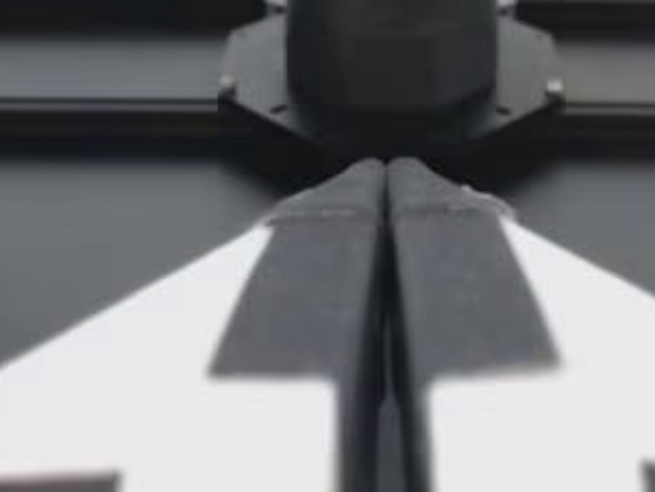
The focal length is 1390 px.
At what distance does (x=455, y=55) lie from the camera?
665mm

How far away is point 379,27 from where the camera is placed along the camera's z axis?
64.8 cm

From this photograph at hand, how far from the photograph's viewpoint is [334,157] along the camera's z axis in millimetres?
660

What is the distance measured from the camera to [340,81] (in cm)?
67.2

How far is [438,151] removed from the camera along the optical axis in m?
0.66

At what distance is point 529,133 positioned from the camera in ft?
2.33
